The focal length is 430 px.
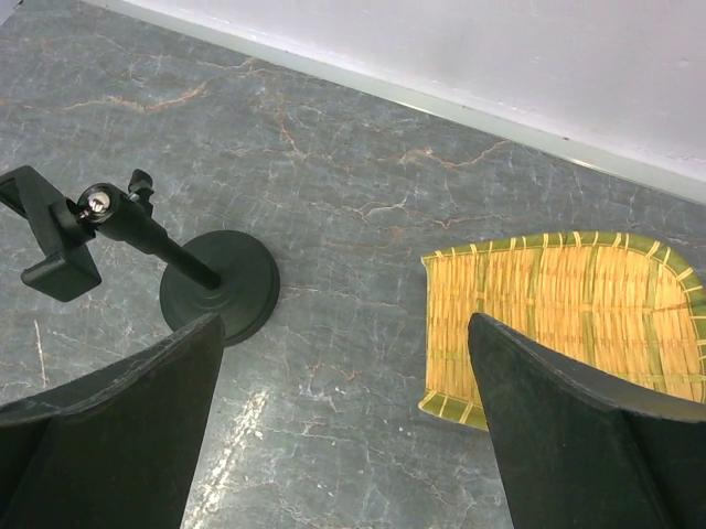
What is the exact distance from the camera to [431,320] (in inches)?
13.59

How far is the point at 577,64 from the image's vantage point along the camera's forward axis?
1.189ft

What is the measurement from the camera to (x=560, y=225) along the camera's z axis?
38.7 centimetres

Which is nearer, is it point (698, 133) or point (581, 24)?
point (581, 24)

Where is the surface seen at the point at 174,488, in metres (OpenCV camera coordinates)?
(-0.044, 0.056, 0.108)

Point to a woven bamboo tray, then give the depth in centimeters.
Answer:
[574, 320], 34.9 centimeters

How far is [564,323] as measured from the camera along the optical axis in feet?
1.15

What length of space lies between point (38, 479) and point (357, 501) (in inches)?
12.25

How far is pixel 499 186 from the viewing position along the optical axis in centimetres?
40.8

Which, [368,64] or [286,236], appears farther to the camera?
[368,64]

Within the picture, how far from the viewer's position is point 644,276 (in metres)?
0.34

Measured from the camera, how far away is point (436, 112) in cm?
44.9

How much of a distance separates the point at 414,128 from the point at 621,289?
0.24 m

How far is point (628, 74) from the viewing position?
1.142 feet

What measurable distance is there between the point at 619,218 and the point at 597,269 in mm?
68

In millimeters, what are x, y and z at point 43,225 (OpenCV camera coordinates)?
(-160, -21, 222)

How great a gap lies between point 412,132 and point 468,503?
0.34m

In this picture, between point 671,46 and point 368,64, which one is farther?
point 368,64
